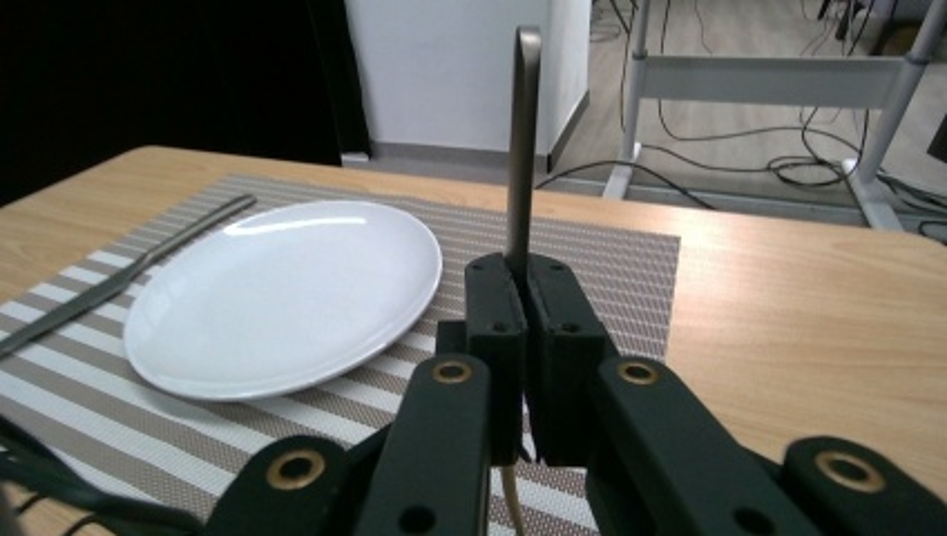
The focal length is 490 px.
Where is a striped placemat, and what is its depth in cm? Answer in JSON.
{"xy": [161, 447], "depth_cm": 24.3}
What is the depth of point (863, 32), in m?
2.933
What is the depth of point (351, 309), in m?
0.314
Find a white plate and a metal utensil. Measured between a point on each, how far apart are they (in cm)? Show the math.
White plate: at (280, 302), depth ~ 32.6 cm
Metal utensil: at (119, 280), depth ~ 35.9 cm
Difference across the image ~ 13.5 cm
Depth difference = 35.9 - 32.6 = 3.3 cm
Total distance = sqrt(difference across the image**2 + depth difference**2) = sqrt(13.5**2 + 3.3**2) = 13.9 cm
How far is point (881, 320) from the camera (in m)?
0.276
